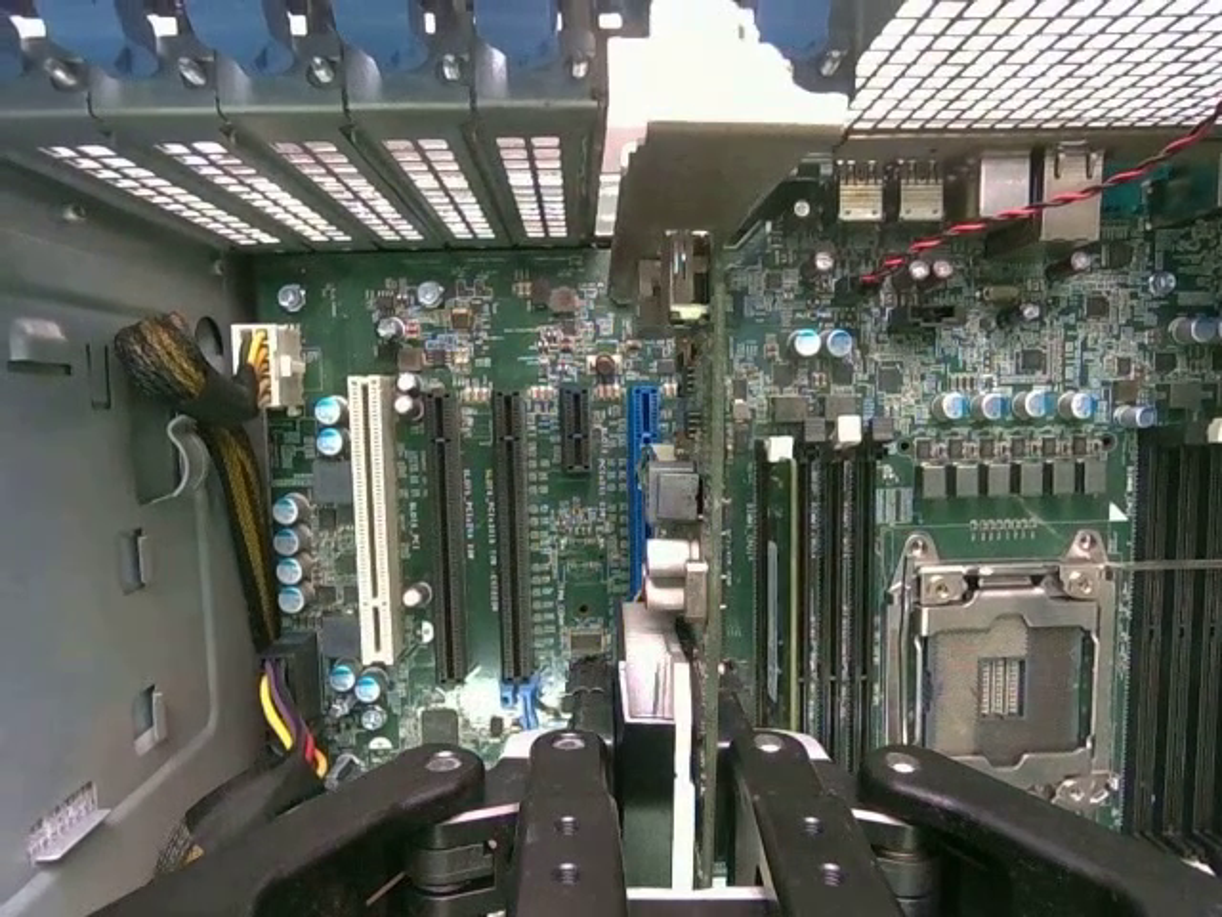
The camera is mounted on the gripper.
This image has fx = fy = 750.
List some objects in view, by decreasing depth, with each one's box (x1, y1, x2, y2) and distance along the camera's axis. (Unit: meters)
metal CPU socket: [888, 531, 1115, 810], 0.242 m
green motherboard: [258, 214, 1222, 823], 0.238 m
black PCIe slot: [802, 447, 876, 770], 0.233 m
black PCIe slot: [424, 392, 470, 684], 0.229 m
blue PCIe slot: [628, 384, 661, 600], 0.227 m
black PCIe slot: [493, 392, 535, 682], 0.225 m
black PCIe slot: [559, 384, 592, 474], 0.224 m
white PCI slot: [348, 376, 403, 665], 0.217 m
black power cable bundle: [155, 755, 325, 873], 0.180 m
black power cable bundle: [115, 313, 279, 651], 0.160 m

